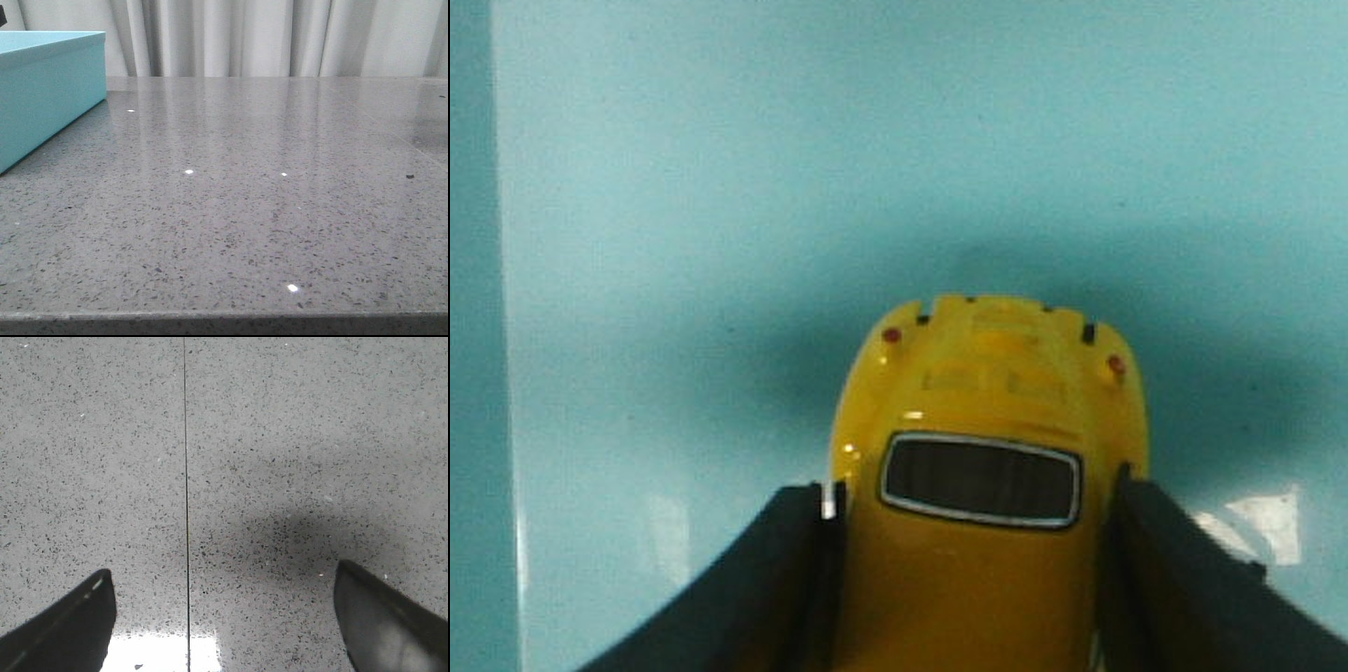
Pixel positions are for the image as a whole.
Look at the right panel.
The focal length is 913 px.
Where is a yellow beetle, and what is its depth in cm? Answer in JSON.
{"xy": [981, 561], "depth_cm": 11.1}
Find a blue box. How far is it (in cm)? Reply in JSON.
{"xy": [927, 133], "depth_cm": 16.9}
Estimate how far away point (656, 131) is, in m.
0.173
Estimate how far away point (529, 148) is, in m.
0.175
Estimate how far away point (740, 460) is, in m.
0.175
